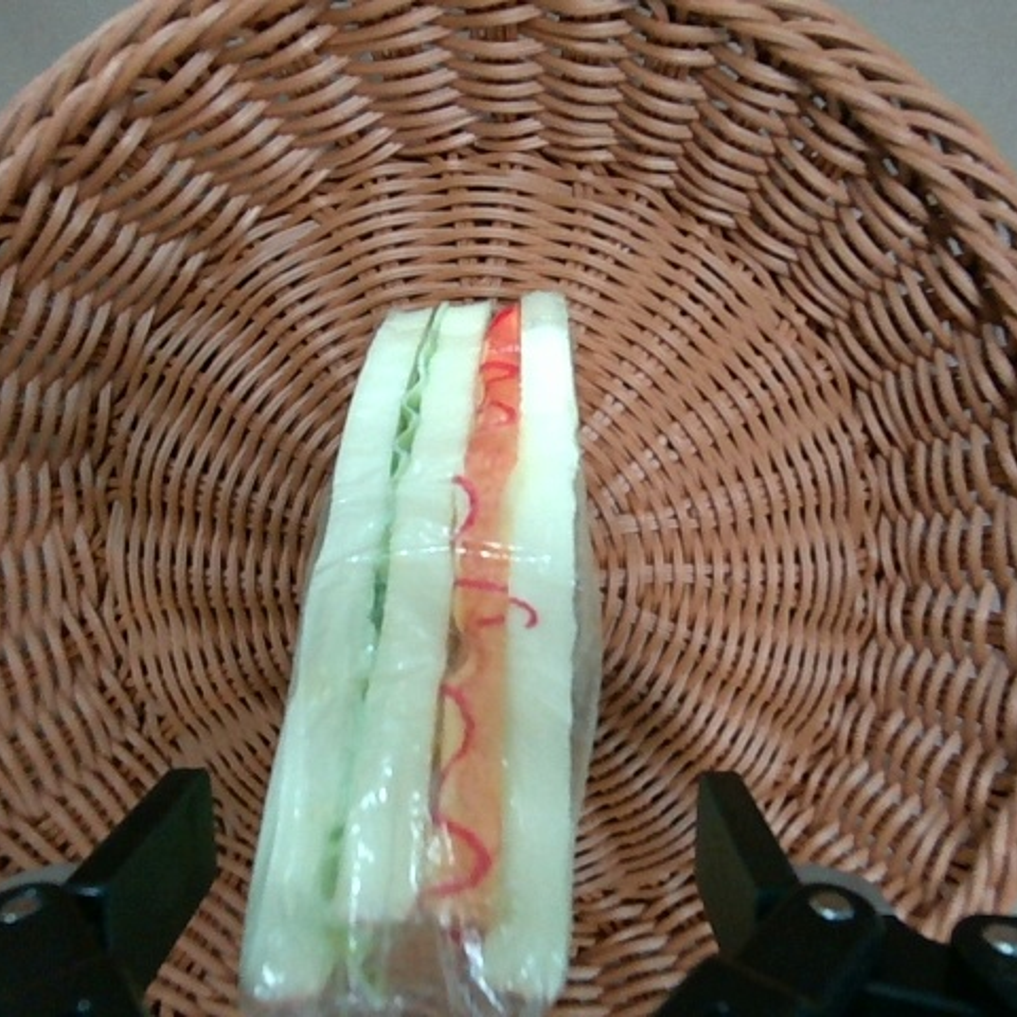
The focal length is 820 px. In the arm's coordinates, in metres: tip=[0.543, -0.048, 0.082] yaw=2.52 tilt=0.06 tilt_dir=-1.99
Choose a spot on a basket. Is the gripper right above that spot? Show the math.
Basket: at (857, 424)
Spot straight below the gripper: (461, 782)
Error right in the image ≈ 0.103 m
Error up in the image ≈ 0.070 m
Image right, in the arm's axes = (cos(yaw), sin(yaw)) = (cos(2.52), sin(2.52)) = (-0.813, 0.582)
Image up, in the arm's axes = (-sin(yaw), cos(yaw)) = (-0.582, -0.813)
Move = error right × image right + error up × image up = 0.103 × (-0.813, 0.582) + 0.070 × (-0.582, -0.813) = (-0.124, 0.003) m
New position = tip + move = (0.543, -0.048) + (-0.124, 0.003) = (0.419, -0.045) m
Length of the move = √((-0.124)² + 0.003²) = 0.124 m
Lined up (within 0.02 m)? 0.124 ≥ 0.02, so no
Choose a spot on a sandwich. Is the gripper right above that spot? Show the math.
Sandwich: at (443, 700)
Spot straight below the gripper: (461, 782)
Error right in the image ≈ -0.001 m
Error up in the image ≈ 0.027 m
Image right, in the arm's axes = (cos(yaw), sin(yaw)) = (cos(2.52), sin(2.52)) = (-0.813, 0.582)
Image up, in the arm's axes = (-sin(yaw), cos(yaw)) = (-0.582, -0.813)
Move = error right × image right + error up × image up = -0.001 × (-0.813, 0.582) + 0.027 × (-0.582, -0.813) = (-0.015, -0.023) m
New position = tip + move = (0.543, -0.048) + (-0.015, -0.023) = (0.528, -0.071) m
Length of the move = √((-0.015)² + (-0.023)²) = 0.027 m
Lined up (within 0.02 m)? 0.027 ≥ 0.02, so no
